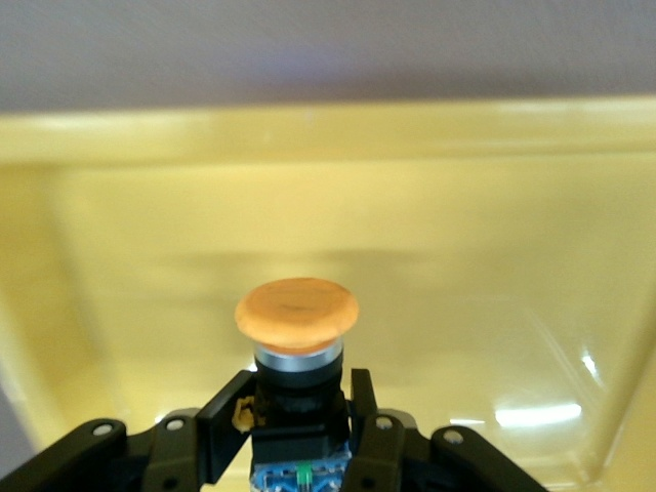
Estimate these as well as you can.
(1) the depth at the yellow button at <296, 314>? I need it in inches. Roughly is fine. Answer in JSON.
Solution: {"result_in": 5}
(2) Point <423, 330> — depth? I need it in inches. Roughly is fine. Answer in JSON.
Solution: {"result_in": 8}
(3) Depth reading at point <587, 58>? I need it in inches. Roughly is fine. Answer in JSON.
Solution: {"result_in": 6}
(4) Would you say point <130, 240> or point <42, 57> is farther from the camera? Answer in JSON.
Solution: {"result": "point <130, 240>"}
(5) Assess if point <233, 235> is at a larger distance from the camera than point <561, 145>. Answer in JSON.
Solution: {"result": true}
(6) In this image, is point <439, 192> over 3in away from the camera? Answer in JSON.
Solution: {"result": true}
